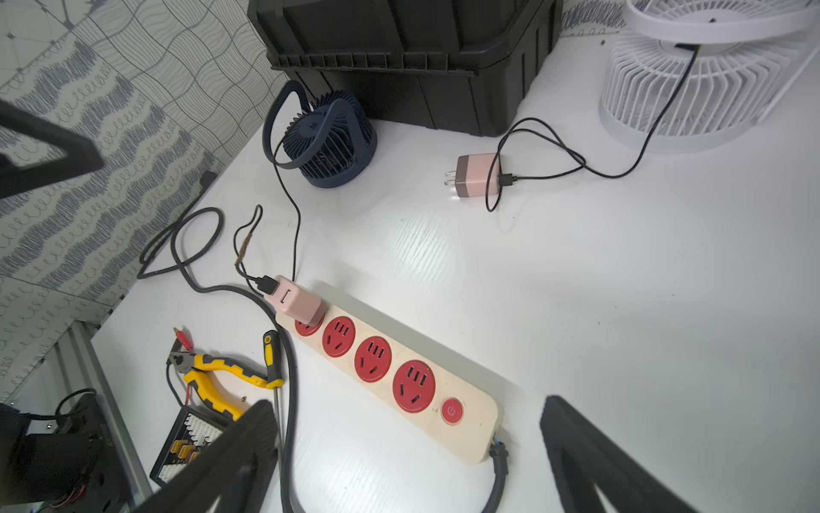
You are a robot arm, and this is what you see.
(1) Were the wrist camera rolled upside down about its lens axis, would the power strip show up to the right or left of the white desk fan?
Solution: Right
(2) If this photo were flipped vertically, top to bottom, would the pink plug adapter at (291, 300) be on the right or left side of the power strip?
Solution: Left
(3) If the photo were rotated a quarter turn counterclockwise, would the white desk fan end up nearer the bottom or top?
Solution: Top
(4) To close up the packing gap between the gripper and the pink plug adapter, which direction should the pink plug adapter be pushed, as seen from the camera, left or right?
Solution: Right
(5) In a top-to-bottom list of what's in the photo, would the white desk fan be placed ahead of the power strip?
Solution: Yes
